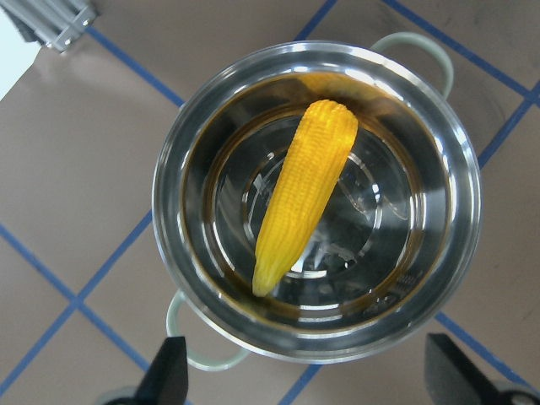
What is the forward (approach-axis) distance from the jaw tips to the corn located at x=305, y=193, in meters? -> 0.166 meters
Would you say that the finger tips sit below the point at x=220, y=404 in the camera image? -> No
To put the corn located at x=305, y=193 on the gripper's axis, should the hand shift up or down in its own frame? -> Up
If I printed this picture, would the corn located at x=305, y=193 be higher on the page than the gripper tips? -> Yes
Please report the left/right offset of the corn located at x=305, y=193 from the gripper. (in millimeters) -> Right: 14 millimeters
